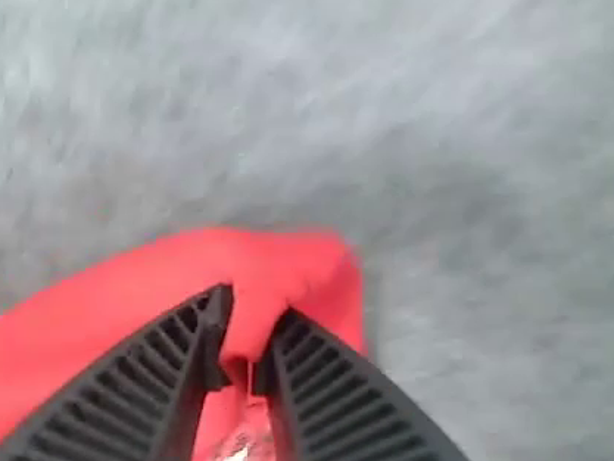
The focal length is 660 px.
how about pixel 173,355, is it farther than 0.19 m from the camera no
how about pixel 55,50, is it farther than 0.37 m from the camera no
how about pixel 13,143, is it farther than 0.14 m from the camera yes
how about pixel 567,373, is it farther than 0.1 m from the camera yes
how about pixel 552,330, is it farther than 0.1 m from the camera yes
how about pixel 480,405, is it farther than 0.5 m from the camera no
